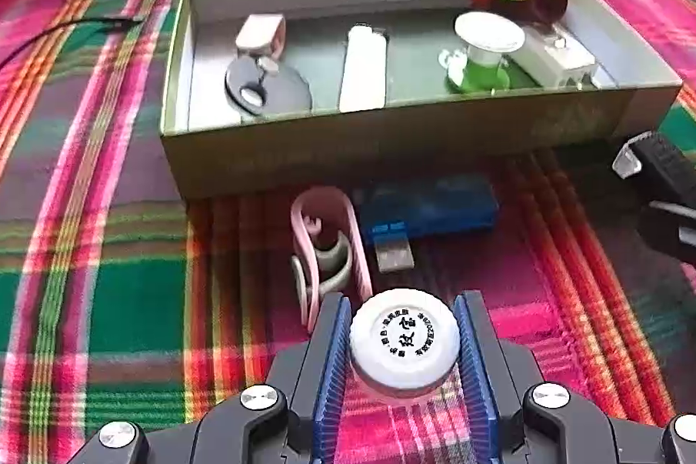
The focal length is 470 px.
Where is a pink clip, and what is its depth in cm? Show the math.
Pixel: (324, 214)
Edges: (292, 263), (363, 248)
Size in pixels = sqrt((363 - 292)^2 + (263 - 248)^2) = 73 px
Real size ≈ 2.4 cm
Depth = focal length * real size / size in pixels = 470 * 2.4 / 73 = 15.5 cm
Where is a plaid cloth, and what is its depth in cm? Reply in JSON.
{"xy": [24, 287], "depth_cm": 13.9}
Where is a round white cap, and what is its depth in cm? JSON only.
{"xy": [405, 335], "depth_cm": 10.6}
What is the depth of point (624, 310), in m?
0.158
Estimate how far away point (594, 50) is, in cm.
27.0
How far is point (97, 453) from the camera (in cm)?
5.6
